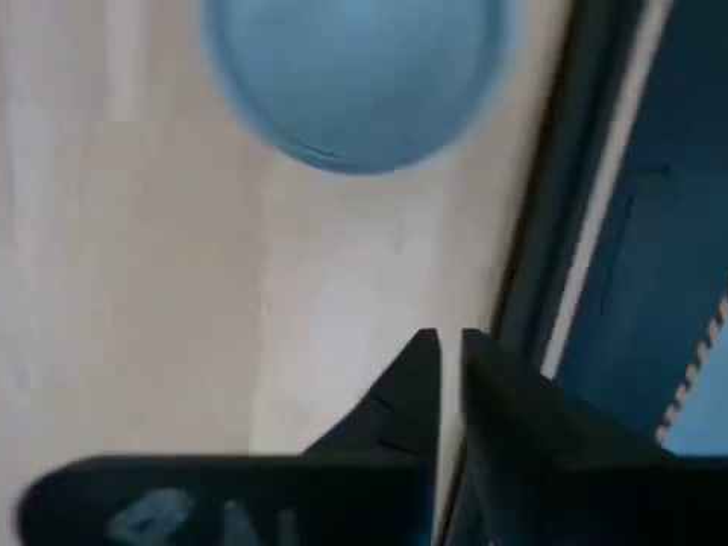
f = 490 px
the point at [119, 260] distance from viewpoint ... 19.7 cm
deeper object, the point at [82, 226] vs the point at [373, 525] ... the point at [82, 226]
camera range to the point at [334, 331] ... 21.1 cm
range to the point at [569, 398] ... 7.0 cm
